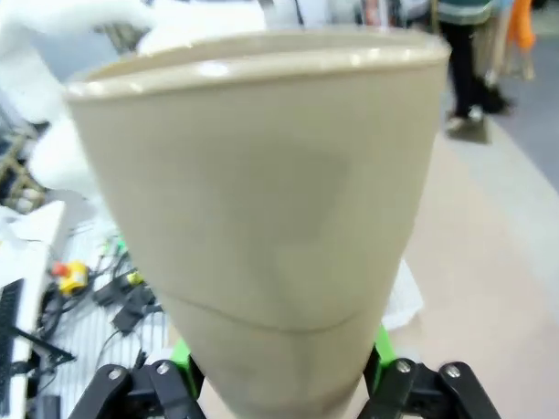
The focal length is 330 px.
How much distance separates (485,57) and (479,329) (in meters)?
2.002

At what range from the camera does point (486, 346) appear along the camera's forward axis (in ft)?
1.182

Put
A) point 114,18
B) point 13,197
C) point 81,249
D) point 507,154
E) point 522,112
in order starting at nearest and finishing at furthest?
point 114,18 → point 81,249 → point 507,154 → point 522,112 → point 13,197

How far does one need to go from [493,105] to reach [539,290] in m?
1.927

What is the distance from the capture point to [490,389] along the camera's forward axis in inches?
12.70

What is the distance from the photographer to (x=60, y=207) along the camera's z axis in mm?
977

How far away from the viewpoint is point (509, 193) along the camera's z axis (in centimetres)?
143.7

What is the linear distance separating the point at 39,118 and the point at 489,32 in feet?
7.204

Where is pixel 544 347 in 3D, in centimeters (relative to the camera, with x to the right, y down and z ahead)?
(36.7, 18.7, 32.5)

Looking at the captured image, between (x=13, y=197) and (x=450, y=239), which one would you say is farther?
(x=13, y=197)

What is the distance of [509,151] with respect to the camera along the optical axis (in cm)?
159.9

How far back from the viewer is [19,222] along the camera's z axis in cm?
99.8

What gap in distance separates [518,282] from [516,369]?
133 millimetres

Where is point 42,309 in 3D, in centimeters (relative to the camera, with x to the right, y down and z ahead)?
(-68.4, 28.0, 75.8)

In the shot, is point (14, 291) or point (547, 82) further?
point (547, 82)

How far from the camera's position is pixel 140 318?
0.690 metres

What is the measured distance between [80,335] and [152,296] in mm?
249

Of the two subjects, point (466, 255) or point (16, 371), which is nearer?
point (466, 255)

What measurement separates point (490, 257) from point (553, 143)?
1.833 metres

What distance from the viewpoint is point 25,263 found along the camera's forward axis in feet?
2.760

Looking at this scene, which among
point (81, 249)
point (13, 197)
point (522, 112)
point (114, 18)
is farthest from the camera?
point (13, 197)

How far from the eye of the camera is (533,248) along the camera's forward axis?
1217 millimetres

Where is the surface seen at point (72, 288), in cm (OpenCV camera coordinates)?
(-54.9, 20.4, 74.9)
